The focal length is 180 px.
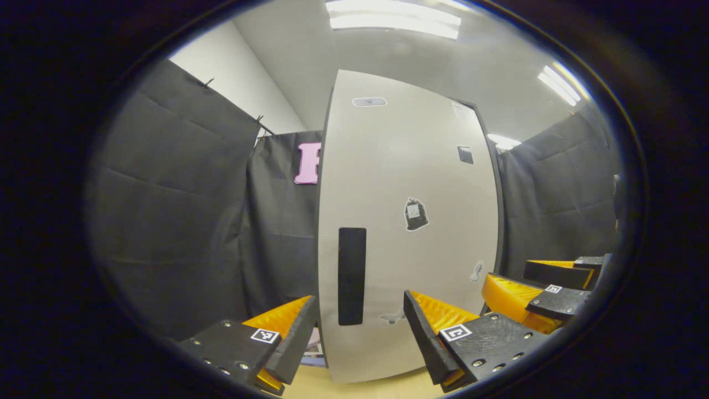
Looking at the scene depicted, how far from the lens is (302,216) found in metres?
0.98

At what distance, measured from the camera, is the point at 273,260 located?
2.844 ft

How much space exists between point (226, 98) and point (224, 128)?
283 millimetres

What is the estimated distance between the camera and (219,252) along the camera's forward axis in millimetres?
712

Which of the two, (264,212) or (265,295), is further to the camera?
(264,212)

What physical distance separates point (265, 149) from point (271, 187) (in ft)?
1.31

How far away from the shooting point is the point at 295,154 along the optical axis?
3.771ft

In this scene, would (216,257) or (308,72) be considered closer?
(216,257)

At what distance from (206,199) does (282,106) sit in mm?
2030

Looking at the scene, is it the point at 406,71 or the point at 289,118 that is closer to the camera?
the point at 406,71

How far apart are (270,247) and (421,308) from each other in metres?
0.97

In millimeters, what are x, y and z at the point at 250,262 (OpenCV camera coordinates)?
(-599, 396, 846)

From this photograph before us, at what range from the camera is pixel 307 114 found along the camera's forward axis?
2.62 metres

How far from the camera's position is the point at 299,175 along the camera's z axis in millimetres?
1076

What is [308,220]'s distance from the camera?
97.0 cm

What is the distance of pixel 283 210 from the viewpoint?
3.242 ft

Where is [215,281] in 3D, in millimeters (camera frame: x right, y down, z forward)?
(-720, 471, 619)

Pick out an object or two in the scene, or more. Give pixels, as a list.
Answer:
- light wooden worktop (354, 388)
- tall black rectangular recessed handle (352, 276)
